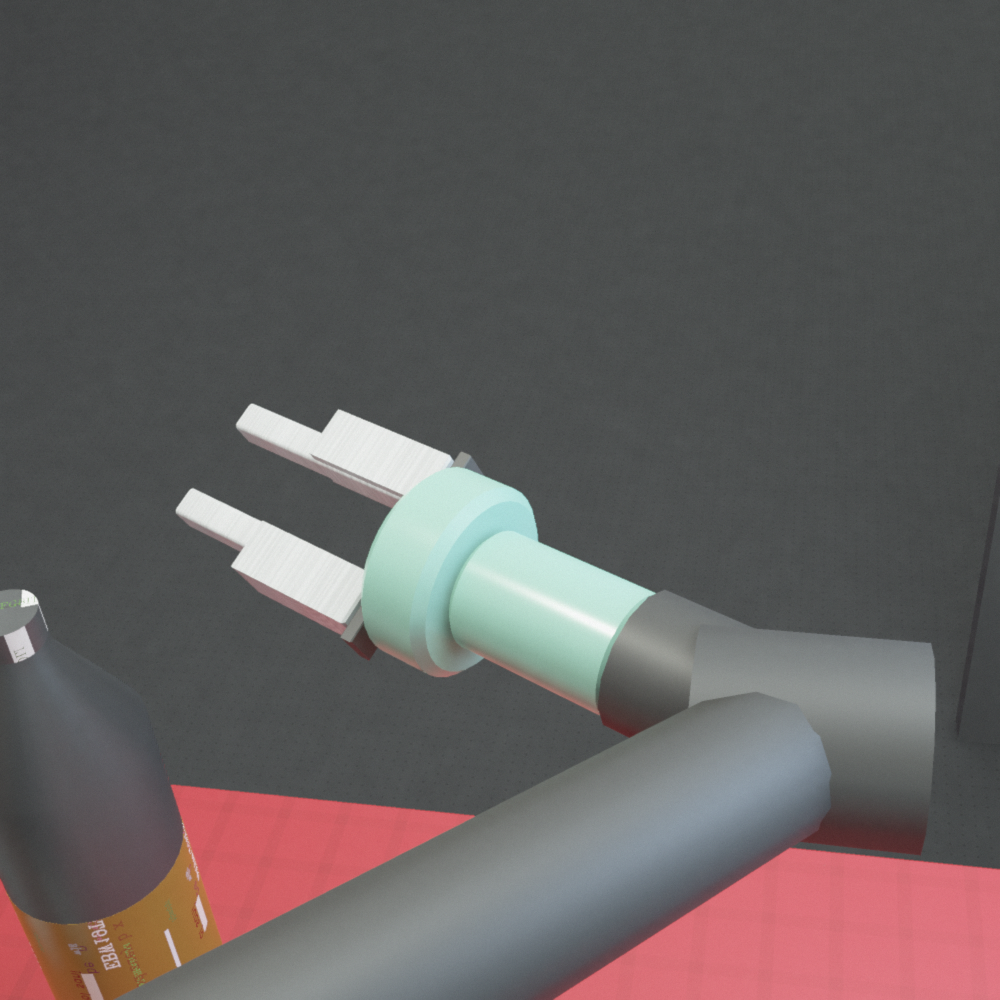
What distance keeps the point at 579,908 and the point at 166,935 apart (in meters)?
0.368

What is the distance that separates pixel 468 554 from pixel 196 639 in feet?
6.001

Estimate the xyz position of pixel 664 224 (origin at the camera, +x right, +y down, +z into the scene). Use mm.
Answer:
(377, -631, 3310)

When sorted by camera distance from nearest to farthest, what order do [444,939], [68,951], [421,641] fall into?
1. [444,939]
2. [421,641]
3. [68,951]

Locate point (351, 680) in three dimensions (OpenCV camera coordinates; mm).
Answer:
(-228, 277, 2220)

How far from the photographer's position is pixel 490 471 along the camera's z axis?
261.6 cm

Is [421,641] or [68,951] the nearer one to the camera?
[421,641]

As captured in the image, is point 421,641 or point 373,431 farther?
point 373,431

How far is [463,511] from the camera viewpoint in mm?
558

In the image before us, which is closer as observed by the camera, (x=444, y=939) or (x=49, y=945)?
(x=444, y=939)

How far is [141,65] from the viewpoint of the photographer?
14.315 ft

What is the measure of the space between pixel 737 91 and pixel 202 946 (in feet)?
11.460

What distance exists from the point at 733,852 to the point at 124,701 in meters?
0.322

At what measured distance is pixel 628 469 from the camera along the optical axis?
258.9 cm

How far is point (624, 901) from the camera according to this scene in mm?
413

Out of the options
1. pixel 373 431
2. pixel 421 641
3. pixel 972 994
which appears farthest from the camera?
pixel 972 994

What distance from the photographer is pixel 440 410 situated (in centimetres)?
278.3

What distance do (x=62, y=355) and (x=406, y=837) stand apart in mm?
2382

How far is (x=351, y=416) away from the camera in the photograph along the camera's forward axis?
632mm

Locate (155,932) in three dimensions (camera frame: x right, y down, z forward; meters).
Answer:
(-0.166, 0.209, 0.698)

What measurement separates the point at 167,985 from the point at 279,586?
0.860ft

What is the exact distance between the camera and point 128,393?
291.5 cm

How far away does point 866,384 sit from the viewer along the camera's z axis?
8.999 ft
